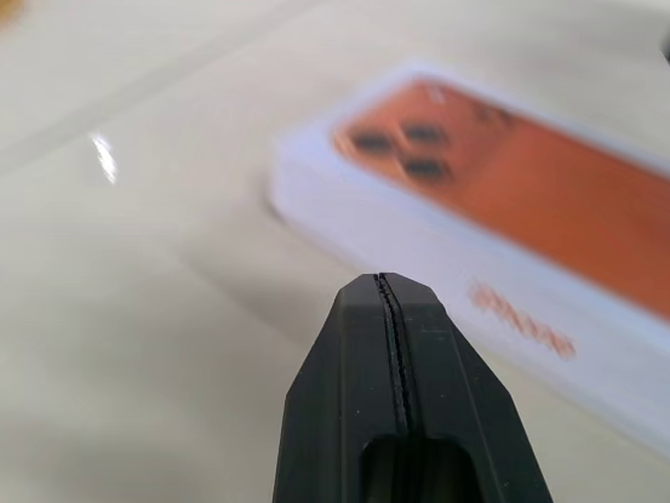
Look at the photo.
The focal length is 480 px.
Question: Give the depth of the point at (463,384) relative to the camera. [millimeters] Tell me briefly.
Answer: The distance from the camera to the point at (463,384) is 64 millimeters.

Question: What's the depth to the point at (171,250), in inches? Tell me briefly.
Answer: The depth of the point at (171,250) is 6.5 inches.

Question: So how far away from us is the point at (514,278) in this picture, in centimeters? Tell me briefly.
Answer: From the viewpoint of this photo, the point at (514,278) is 12.9 centimeters away.

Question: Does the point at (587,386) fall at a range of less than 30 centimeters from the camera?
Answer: yes

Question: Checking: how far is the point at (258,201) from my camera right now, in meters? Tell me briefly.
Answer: Relative to the camera, the point at (258,201) sits at a depth of 0.181 meters.

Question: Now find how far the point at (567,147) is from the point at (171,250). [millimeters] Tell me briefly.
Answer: The distance separating the point at (171,250) and the point at (567,147) is roughly 142 millimeters.

